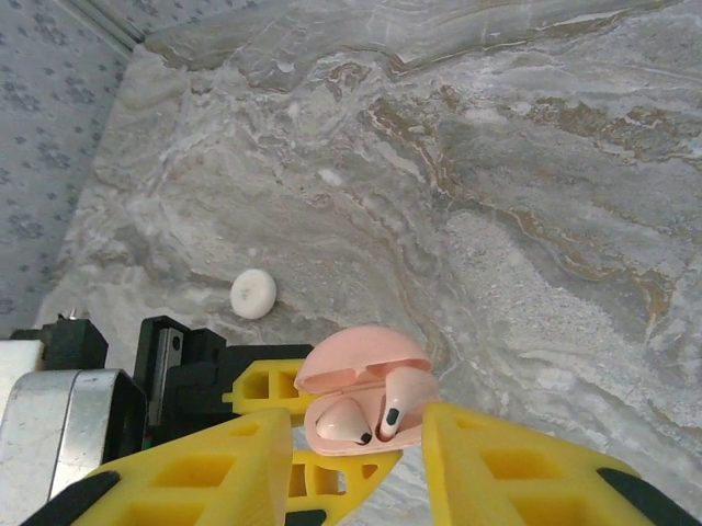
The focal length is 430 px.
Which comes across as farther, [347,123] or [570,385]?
[347,123]

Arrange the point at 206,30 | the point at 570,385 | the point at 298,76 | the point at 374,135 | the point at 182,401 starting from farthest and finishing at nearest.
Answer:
the point at 206,30 → the point at 298,76 → the point at 374,135 → the point at 570,385 → the point at 182,401

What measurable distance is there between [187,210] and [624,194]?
0.453 meters

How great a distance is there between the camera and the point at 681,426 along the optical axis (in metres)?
0.260

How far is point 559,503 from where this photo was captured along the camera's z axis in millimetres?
58

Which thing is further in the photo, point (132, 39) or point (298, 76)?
point (132, 39)

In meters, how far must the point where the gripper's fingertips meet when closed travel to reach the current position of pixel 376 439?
0.053

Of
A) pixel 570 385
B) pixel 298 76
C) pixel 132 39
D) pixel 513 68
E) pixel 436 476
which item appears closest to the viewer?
pixel 436 476

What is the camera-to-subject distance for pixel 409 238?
1.241 ft

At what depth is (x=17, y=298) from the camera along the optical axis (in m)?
0.624

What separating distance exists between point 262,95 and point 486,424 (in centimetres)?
51.8

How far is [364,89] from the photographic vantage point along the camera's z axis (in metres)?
0.452

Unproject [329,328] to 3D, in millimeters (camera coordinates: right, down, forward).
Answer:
(-21, 58, 388)

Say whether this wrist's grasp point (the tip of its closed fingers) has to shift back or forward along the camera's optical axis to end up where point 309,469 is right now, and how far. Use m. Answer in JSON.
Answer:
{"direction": "forward", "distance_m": 0.057}

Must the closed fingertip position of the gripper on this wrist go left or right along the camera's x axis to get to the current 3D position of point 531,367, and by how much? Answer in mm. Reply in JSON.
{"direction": "right", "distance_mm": 127}

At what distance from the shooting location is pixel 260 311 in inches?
16.17

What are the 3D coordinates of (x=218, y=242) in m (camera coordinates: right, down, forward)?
(-0.150, -0.023, 0.481)

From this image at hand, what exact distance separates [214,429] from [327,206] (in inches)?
14.17

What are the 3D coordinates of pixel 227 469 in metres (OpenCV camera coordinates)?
(-0.021, 0.034, 0.071)

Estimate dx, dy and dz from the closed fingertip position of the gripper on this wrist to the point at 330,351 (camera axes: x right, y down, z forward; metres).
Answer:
(-0.008, -0.006, 0.049)

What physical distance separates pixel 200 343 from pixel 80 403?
90 mm

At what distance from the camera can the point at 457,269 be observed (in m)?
0.351

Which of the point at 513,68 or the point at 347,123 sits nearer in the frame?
the point at 513,68

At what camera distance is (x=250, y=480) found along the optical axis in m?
0.063

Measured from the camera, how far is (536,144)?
0.352m

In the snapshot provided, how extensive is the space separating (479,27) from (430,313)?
0.282m

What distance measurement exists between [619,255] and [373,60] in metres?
0.312
